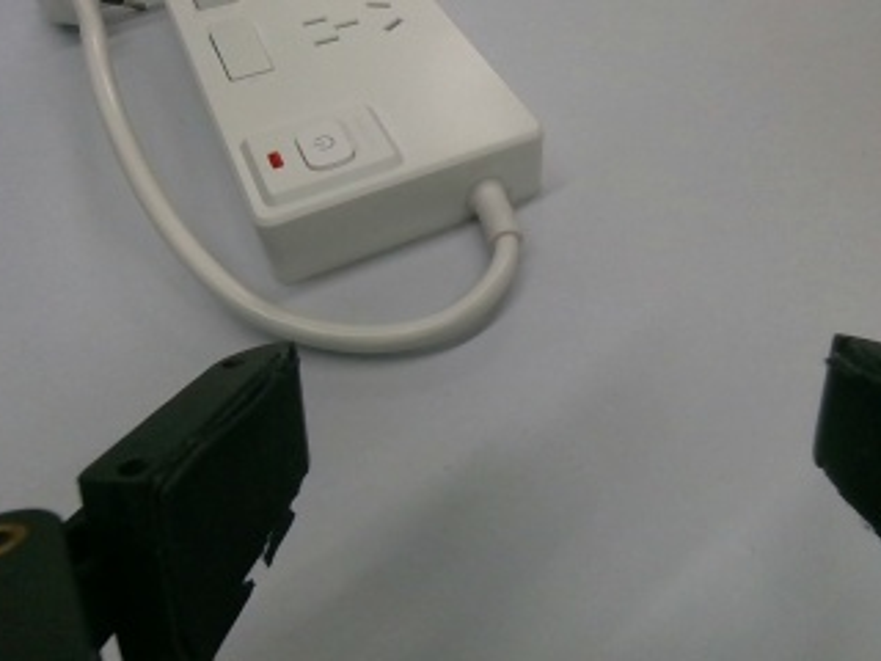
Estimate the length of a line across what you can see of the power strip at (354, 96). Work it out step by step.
Actual span ≈ 8.3 cm
Opposite edges: (226, 145), (473, 51)
Apparent span = √((473 − 226)² + (145 − 51)²) = 264 px
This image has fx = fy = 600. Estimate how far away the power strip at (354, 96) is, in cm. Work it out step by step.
Distance = focal length × actual span ÷ apparent span = 600 × 8.3 ÷ 264 = 18.9 cm
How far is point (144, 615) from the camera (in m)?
0.062
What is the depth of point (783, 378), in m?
0.160
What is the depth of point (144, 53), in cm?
23.2
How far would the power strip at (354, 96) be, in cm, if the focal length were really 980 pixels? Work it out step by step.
Distance = focal length × actual span ÷ apparent span = 980 × 8.3 ÷ 264 = 30.8 cm
